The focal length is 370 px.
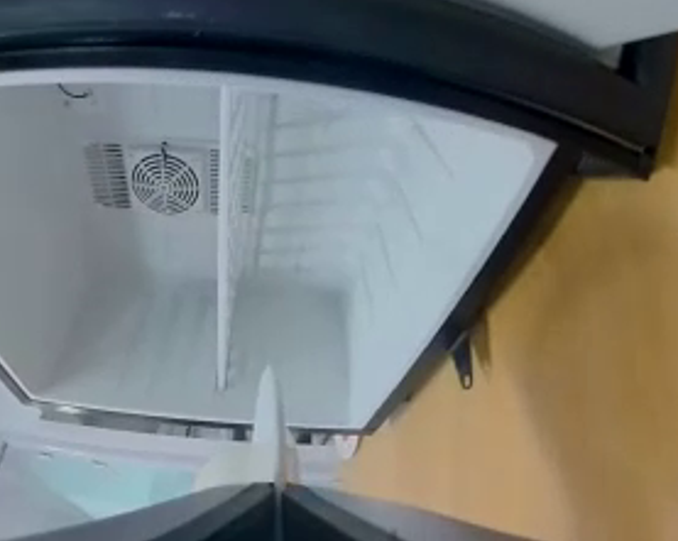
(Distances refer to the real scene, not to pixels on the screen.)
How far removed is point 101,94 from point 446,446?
49.2cm

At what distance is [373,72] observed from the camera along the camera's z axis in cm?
10.9

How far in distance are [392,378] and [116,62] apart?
332mm

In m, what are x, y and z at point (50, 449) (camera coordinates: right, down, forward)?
(-1.552, 0.961, 1.499)

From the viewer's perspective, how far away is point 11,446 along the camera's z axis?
1.461 m

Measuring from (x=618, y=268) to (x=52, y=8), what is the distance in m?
0.280

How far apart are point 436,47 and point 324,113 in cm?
28.6

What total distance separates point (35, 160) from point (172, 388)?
30.0cm

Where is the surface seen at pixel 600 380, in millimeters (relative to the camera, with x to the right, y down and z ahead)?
(156, 61, 196)

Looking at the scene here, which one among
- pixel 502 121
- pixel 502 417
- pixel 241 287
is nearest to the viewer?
pixel 502 121

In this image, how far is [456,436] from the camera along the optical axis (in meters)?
0.324

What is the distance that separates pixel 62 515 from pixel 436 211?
8.301 ft

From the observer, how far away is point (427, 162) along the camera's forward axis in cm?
33.2

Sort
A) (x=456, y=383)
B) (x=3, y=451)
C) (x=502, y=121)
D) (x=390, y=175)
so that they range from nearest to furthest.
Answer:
(x=502, y=121) → (x=456, y=383) → (x=390, y=175) → (x=3, y=451)

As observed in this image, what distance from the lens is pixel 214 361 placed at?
43.6cm

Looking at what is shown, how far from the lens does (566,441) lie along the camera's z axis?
208mm

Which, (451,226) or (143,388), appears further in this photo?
(143,388)

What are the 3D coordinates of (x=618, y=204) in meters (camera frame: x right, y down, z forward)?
(0.165, -0.041, 0.199)

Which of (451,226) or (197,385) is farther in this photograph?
(197,385)

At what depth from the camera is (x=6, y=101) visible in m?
0.239

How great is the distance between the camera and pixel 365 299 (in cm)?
45.5

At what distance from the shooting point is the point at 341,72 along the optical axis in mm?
108
